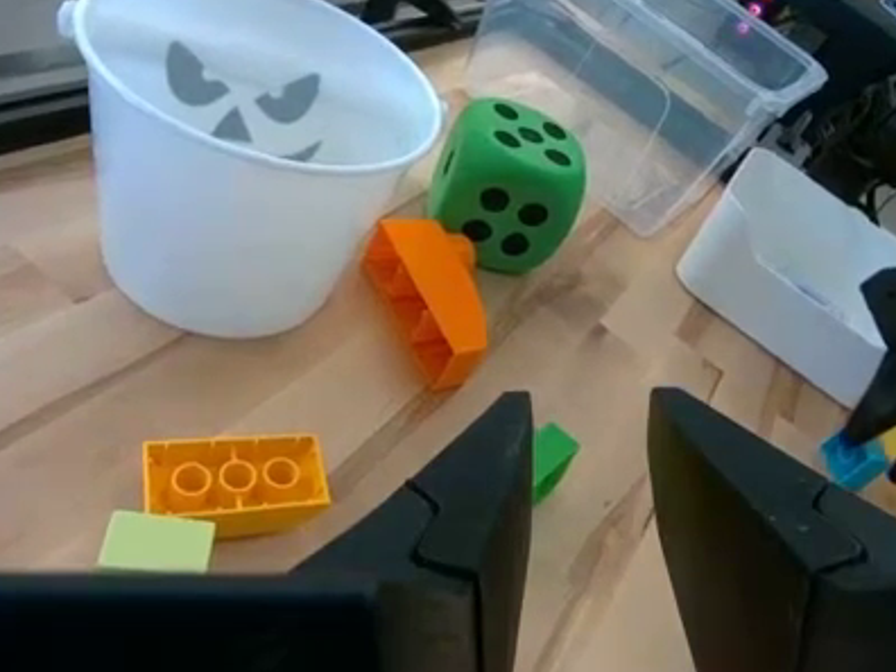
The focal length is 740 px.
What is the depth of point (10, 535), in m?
0.248
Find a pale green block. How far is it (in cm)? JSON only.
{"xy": [152, 544], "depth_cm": 23.5}
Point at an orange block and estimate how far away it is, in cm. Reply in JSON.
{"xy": [419, 259], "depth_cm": 39.2}
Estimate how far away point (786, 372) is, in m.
0.537
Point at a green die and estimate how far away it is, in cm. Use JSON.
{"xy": [510, 177], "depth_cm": 41.9}
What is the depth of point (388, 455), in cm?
33.6
